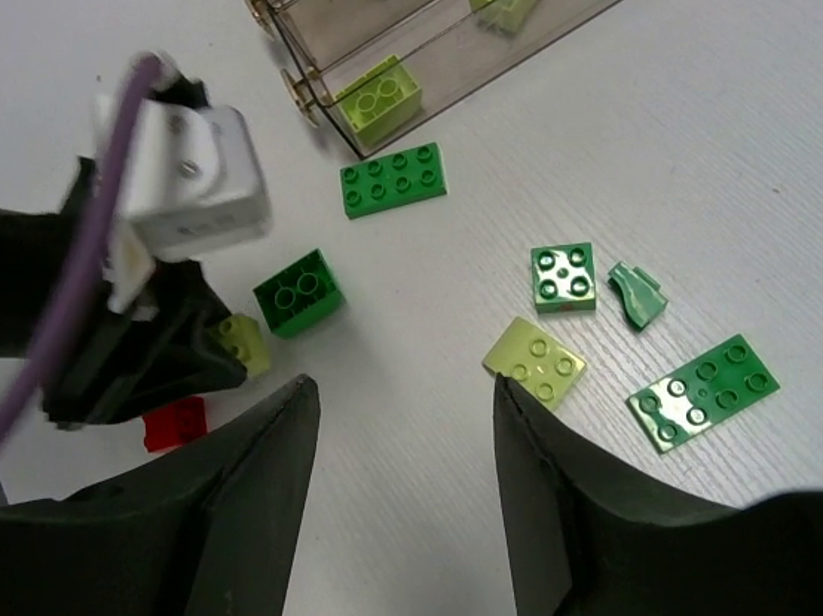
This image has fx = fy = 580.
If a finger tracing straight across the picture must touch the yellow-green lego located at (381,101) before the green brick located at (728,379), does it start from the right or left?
Left.

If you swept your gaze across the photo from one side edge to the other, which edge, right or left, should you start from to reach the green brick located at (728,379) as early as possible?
Right.

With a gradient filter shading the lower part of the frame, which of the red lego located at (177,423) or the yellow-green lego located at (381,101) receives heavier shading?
The red lego.

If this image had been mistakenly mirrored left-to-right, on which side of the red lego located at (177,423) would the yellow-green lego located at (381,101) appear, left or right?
Left.

